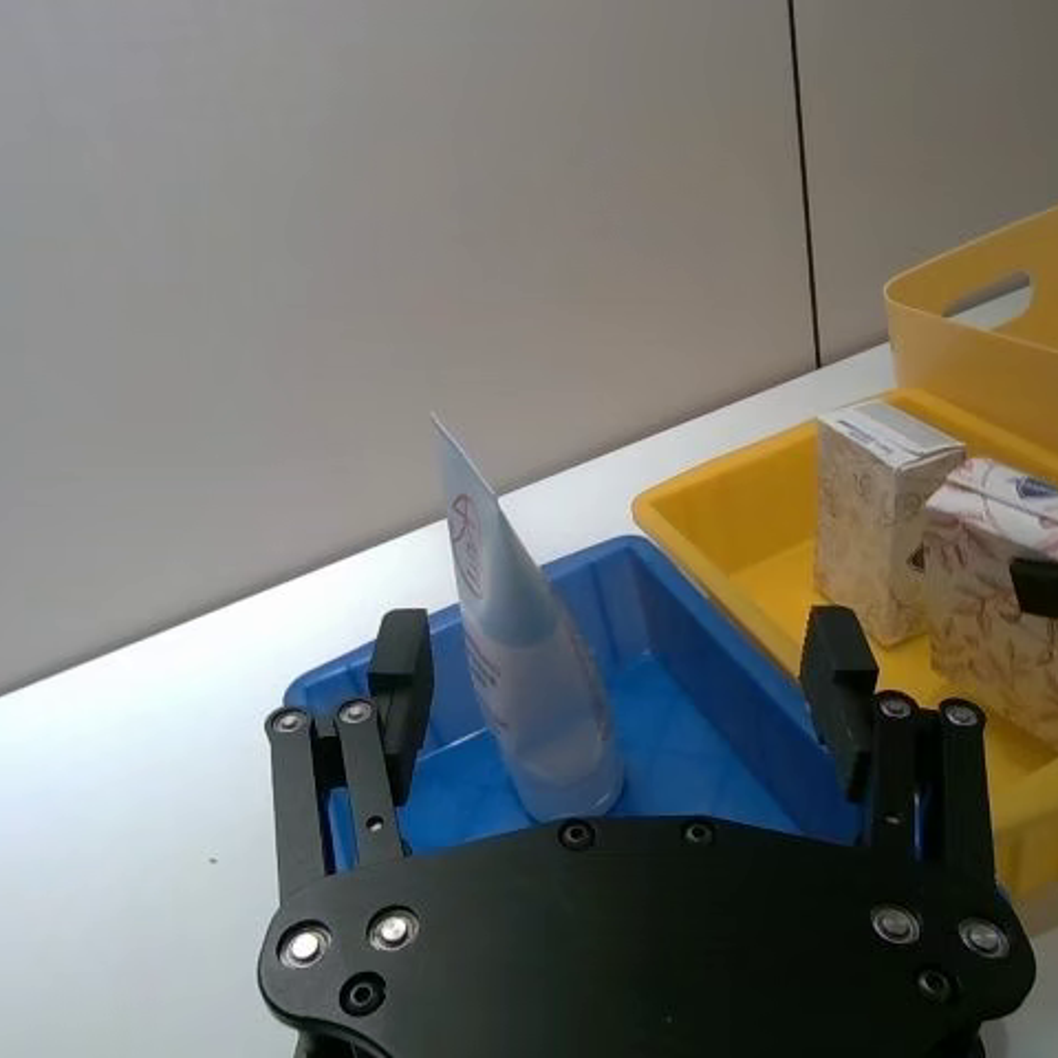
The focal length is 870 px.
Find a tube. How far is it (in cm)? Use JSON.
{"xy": [523, 651], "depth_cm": 27.4}
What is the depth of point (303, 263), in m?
0.455
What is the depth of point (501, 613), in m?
0.266
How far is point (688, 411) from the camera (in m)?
0.610
